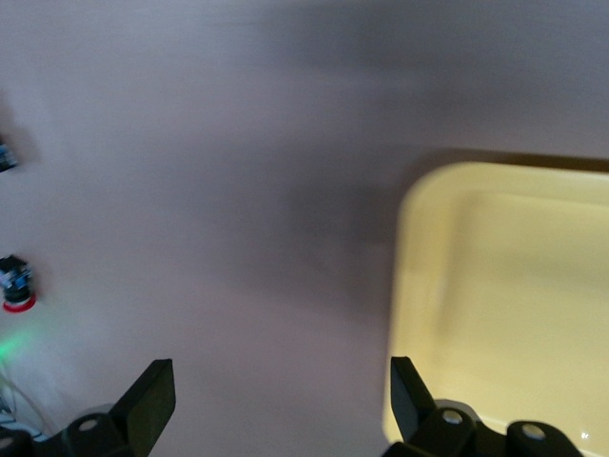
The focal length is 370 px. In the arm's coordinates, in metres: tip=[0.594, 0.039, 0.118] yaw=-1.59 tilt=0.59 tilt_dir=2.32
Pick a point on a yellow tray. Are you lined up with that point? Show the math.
Yellow tray: at (513, 306)
Going straight down, the gripper lands at: (363, 239)
Gap right in the picture: about 0.101 m
Gap up in the picture: about -0.025 m
Picture right, in the arm's axes = (cos(yaw), sin(yaw)) = (cos(-1.59), sin(-1.59)) = (-0.019, -1.000)
Picture up, in the arm's axes = (-sin(yaw), cos(yaw)) = (1.000, -0.019)
Move = gap right * picture right + gap up * picture up = 0.101 * (-0.019, -1.000) + (-0.025) * (1.000, -0.019) = (-0.027, -0.101) m
Target = tip + move = (0.594, 0.039) + (-0.027, -0.101) = (0.567, -0.062) m
Length of the move = sqrt((-0.027)^2 + (-0.101)^2) = 0.105 m
Lined up (within 0.02 m)? 0.105 >= 0.02, so no
